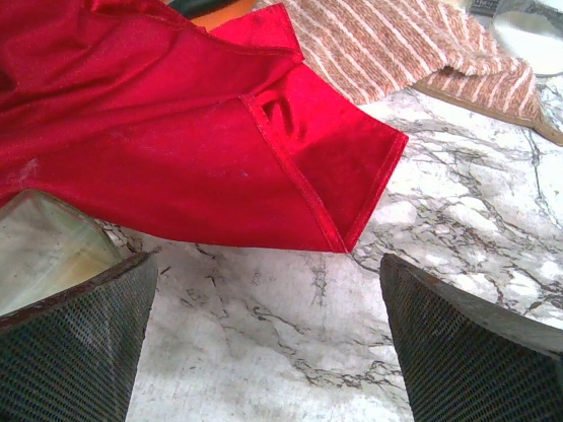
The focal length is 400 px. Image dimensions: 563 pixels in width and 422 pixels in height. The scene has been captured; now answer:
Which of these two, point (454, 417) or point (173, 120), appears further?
point (173, 120)

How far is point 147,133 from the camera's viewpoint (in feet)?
0.722

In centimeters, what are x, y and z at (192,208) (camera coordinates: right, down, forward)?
(-4.8, -0.1, 21.1)

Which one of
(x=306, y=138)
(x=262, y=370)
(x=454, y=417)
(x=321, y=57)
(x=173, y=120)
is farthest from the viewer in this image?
(x=321, y=57)

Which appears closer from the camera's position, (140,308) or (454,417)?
(454,417)

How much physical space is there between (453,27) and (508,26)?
0.075 m

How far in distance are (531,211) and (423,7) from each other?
0.175 metres

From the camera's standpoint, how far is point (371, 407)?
19.6 centimetres

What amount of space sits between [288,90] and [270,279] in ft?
0.476

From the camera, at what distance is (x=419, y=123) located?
1.036ft

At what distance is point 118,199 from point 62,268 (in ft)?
0.197

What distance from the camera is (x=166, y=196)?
0.210 m

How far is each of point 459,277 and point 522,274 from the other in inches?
1.62

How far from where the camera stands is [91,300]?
9.8cm

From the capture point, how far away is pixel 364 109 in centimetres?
32.0

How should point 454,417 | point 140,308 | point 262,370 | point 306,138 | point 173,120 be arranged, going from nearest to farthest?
point 454,417 < point 140,308 < point 262,370 < point 173,120 < point 306,138

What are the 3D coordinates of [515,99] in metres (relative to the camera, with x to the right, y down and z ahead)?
(0.190, -0.090, 0.326)

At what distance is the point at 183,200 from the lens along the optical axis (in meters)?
0.212

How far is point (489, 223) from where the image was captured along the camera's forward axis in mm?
265

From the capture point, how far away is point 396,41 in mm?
306

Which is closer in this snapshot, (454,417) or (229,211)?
(454,417)

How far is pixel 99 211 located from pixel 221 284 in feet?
0.253

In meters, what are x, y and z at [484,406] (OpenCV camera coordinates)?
(0.039, 0.038, 0.077)
